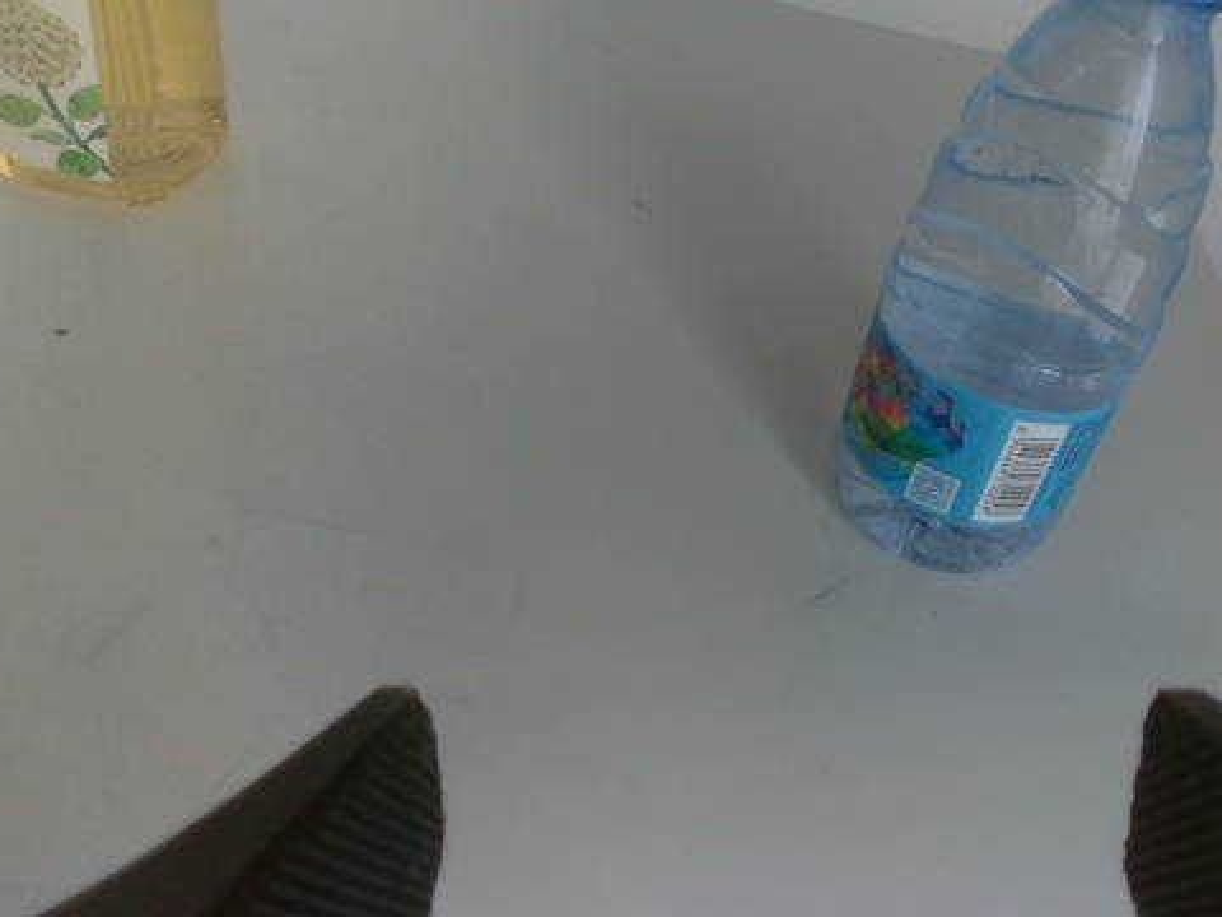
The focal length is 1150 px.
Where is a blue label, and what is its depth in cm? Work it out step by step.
Location: (973, 457)
Edge pixels: (849, 394), (1075, 480)
Size in pixels = sqrt((1075 - 849)^2 + (480 - 394)^2) = 242 px
Real size ≈ 6.0 cm
Depth = focal length * real size / size in pixels = 1150 * 6.0 / 242 = 28.5 cm
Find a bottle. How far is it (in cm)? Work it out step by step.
Location: (1042, 250)
Edge pixels: (911, 218), (1163, 315)
Size in pixels = sqrt((1163 - 911)^2 + (315 - 218)^2) = 270 px
Real size ≈ 6.1 cm
Depth = focal length * real size / size in pixels = 1150 * 6.1 / 270 = 26.0 cm
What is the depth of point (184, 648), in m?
0.245
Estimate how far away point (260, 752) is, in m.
0.231
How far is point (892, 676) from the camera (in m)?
0.278
